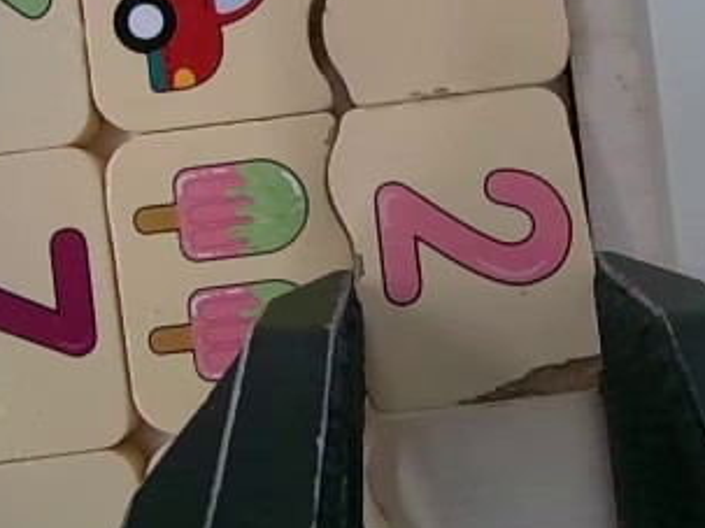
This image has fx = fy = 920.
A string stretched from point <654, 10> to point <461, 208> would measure 3.5 centimetres.
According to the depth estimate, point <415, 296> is 10.5 centimetres from the camera.
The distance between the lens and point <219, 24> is 10.6 centimetres.
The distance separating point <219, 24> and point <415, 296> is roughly 3.9 centimetres.
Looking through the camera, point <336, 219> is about 10.7 centimetres away.
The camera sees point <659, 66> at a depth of 11.0 centimetres.
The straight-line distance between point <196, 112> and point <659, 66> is 5.6 centimetres.
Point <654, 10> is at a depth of 11.0 centimetres.
